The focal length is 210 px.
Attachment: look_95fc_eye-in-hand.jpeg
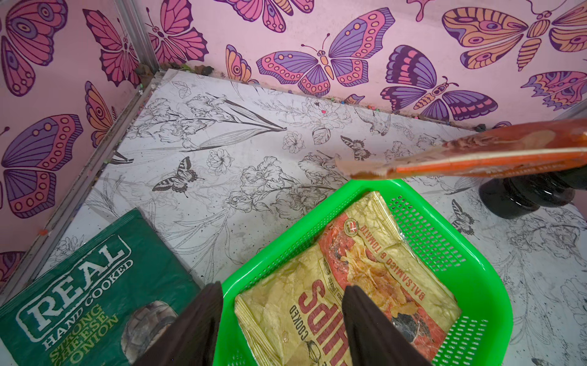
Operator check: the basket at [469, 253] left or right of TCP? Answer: right
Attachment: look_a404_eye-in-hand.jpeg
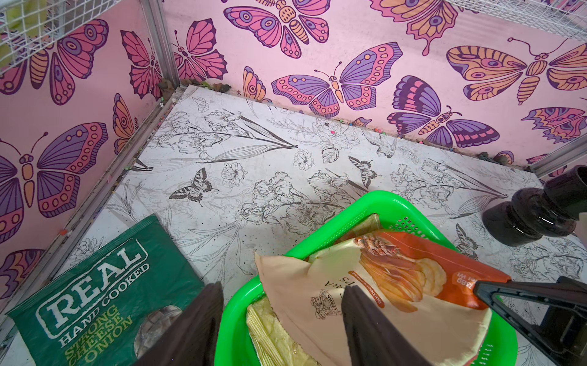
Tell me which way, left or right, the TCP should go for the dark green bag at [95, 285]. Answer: left
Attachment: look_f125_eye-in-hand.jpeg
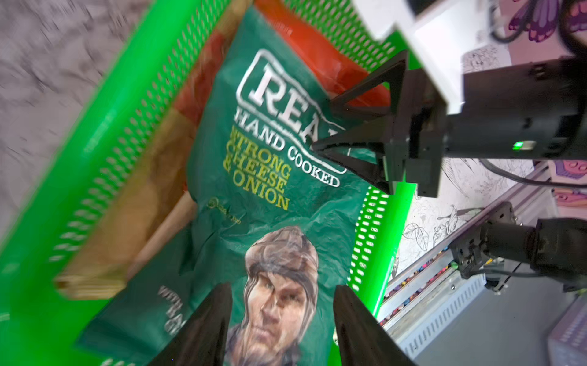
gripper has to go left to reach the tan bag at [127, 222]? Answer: yep
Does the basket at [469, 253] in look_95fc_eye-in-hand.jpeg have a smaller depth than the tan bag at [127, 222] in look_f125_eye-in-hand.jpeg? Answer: nope
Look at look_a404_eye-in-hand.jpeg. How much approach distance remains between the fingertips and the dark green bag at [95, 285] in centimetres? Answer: 14.0 cm
